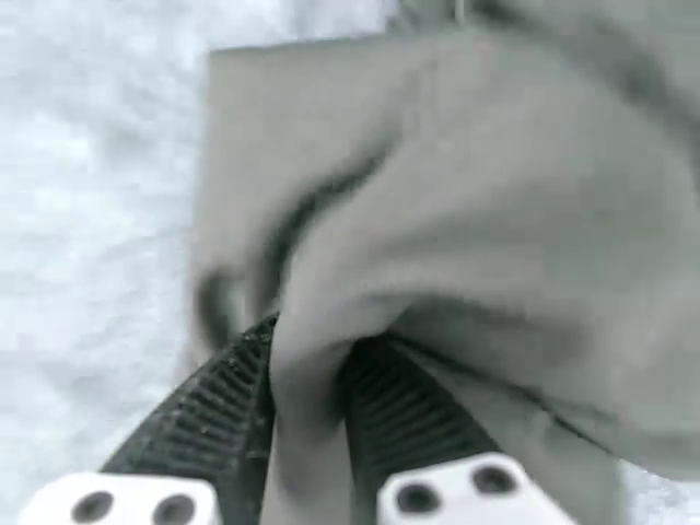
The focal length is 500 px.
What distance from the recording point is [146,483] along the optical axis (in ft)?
0.245

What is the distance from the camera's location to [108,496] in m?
0.073

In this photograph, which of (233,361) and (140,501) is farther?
(233,361)

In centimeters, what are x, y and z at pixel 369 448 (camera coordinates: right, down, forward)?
(0.5, 3.4, 8.8)

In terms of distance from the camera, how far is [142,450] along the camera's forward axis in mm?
83

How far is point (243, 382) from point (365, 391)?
0.025m

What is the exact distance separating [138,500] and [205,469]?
1.2cm

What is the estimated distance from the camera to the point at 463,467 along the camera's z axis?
78mm

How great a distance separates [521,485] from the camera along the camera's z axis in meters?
0.075

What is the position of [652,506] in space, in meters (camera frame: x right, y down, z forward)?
(0.125, 0.101, 0.199)

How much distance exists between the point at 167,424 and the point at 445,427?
0.164 feet

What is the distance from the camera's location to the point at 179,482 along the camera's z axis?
75mm

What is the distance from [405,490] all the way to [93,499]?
46 mm

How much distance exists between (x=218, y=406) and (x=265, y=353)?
20mm

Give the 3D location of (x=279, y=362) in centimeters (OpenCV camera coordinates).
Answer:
(-1.4, 2.4, 11.0)

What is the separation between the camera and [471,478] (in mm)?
77

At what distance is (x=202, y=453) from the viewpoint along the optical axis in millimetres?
84

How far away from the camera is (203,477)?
0.080m
